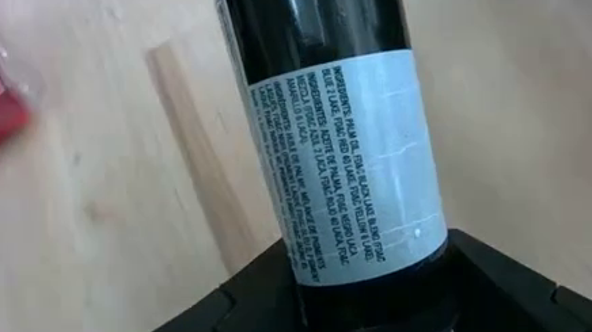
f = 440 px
What is the depth value of point (150, 90)? (in metres)
0.160 m.
Length of the straight line joining point (431, 306) and point (479, 287)? (in metres)
0.010 m.
Guess how far the dark bottle seen at (331, 115) is from the lens. (in metres)
0.074 m.
Distance from camera: which is greater, point (477, 142) or point (479, 287)?
Point (477, 142).
